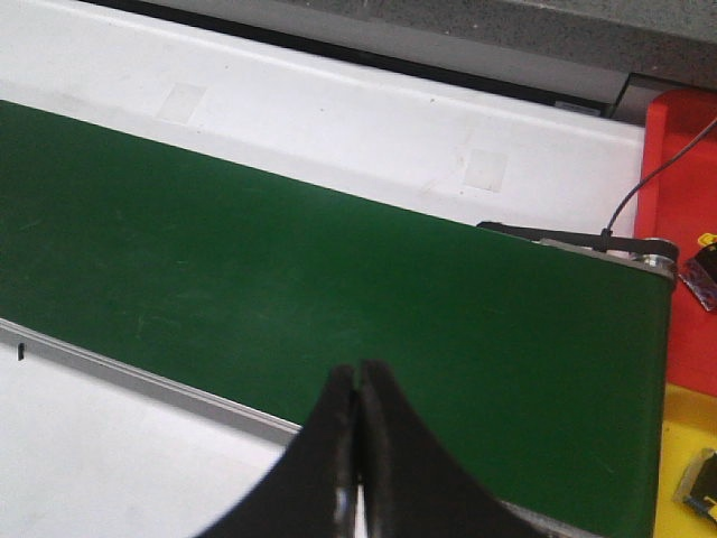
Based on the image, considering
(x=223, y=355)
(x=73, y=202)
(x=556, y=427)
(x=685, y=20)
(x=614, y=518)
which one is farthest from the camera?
(x=685, y=20)

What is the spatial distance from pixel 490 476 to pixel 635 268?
0.480 feet

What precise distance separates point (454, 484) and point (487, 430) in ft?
0.715

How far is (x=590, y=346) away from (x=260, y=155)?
299 millimetres

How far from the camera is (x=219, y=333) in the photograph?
1.000ft

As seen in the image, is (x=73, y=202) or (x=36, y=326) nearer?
(x=36, y=326)

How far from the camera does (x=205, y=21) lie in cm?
55.5

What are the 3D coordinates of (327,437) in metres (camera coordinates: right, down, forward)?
(-0.004, 0.027, 0.083)

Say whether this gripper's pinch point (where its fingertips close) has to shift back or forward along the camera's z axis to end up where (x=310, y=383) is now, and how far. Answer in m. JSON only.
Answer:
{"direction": "forward", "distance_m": 0.172}

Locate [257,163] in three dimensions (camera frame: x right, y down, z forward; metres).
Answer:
(-0.082, -0.078, 0.462)

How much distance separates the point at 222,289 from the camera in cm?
31.9

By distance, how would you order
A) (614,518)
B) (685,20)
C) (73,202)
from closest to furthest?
(614,518) → (73,202) → (685,20)

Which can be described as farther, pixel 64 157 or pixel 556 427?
pixel 64 157

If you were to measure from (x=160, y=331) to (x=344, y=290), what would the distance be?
104 millimetres

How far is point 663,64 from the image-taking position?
1.344 feet

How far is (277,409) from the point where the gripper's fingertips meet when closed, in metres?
0.178

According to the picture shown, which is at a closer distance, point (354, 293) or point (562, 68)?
point (354, 293)

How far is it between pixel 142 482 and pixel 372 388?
290 mm

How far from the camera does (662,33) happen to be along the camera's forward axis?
0.391 m

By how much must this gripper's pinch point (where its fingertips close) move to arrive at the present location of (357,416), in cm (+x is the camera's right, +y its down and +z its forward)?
(-0.2, -0.6, -2.6)

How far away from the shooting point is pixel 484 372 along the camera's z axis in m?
0.289

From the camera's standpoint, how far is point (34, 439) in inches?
13.65

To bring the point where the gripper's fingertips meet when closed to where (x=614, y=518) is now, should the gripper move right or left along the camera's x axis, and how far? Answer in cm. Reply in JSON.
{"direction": "right", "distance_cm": 11.4}

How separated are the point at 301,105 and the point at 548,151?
216 millimetres

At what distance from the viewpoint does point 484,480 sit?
0.859ft

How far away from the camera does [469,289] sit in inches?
12.32

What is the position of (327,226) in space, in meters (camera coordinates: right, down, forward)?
(-0.017, -0.018, 0.338)
